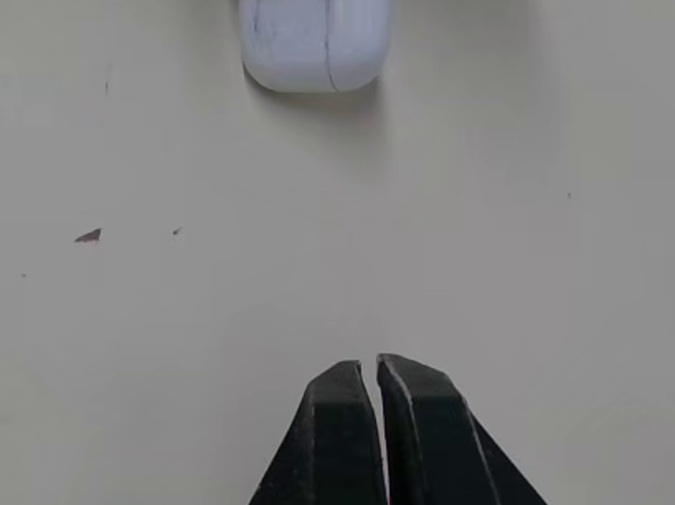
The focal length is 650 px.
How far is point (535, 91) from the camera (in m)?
0.220
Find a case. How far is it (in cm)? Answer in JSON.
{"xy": [317, 7], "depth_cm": 17.1}
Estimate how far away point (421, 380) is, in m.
0.084
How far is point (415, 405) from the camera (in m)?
0.077
